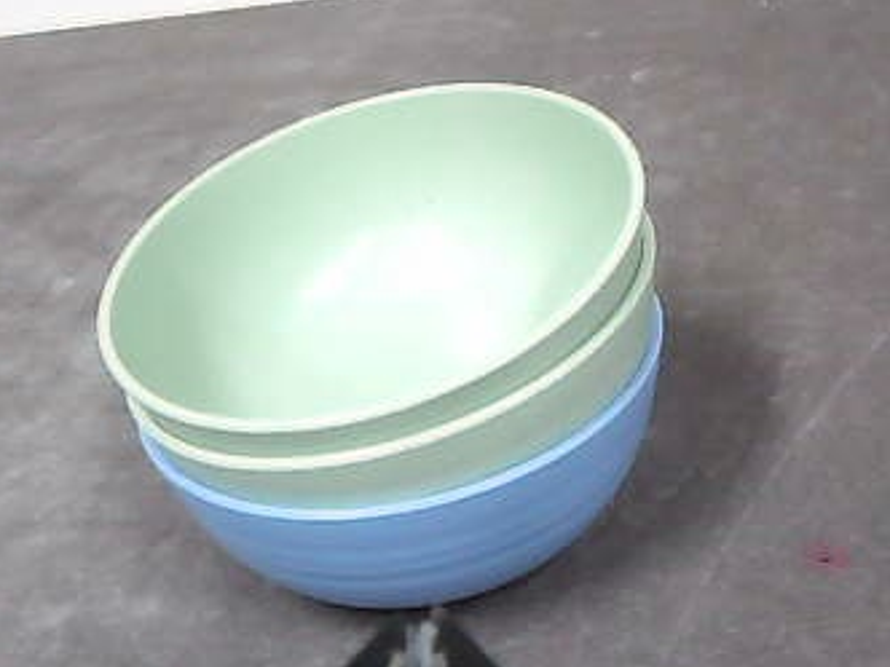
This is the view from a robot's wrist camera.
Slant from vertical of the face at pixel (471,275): 23°
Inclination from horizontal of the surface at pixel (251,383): 58°
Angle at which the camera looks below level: 32°
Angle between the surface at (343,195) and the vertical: 0°
